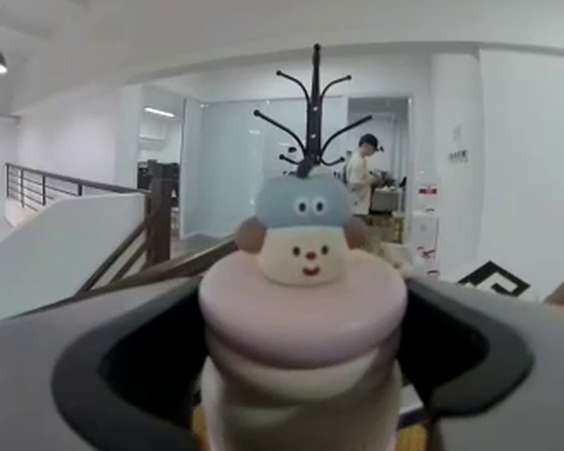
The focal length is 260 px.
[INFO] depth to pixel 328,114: 330 cm
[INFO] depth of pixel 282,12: 146 cm
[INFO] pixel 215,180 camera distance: 420 cm
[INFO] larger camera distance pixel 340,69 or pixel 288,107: Pixel 288,107
